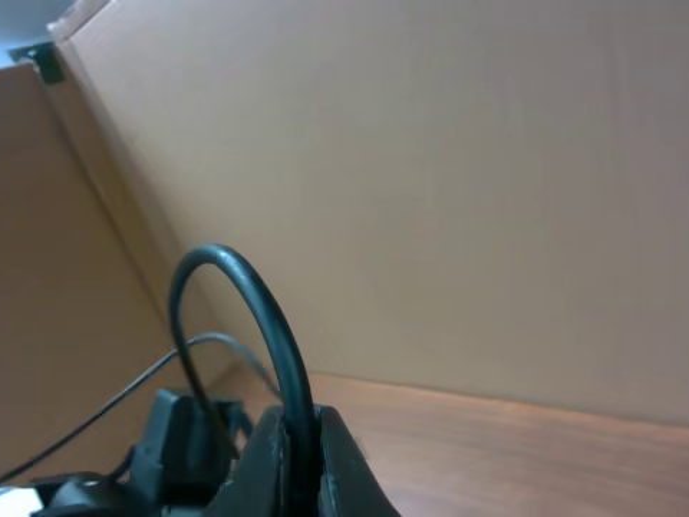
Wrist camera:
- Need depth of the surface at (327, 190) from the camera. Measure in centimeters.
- 68.3 cm.
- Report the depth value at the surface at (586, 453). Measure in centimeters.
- 57.9 cm.
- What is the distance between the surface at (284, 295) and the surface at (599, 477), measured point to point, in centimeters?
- 54.4 cm.
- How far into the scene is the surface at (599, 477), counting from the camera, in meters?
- 0.546 m.
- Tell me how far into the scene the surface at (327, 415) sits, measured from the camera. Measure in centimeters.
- 8.5 cm.
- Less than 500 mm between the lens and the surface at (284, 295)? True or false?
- False.
